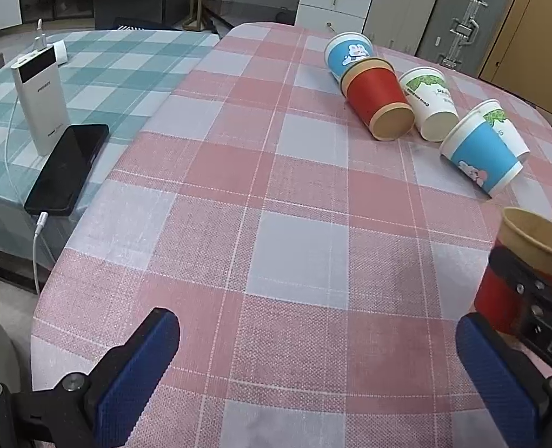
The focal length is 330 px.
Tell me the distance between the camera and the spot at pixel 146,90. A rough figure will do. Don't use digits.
fifty-two centimetres
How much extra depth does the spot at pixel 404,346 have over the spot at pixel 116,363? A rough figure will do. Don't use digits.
thirteen centimetres
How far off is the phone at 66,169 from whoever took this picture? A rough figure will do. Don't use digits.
thirty-seven centimetres
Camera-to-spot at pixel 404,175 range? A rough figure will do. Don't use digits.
thirty-two centimetres
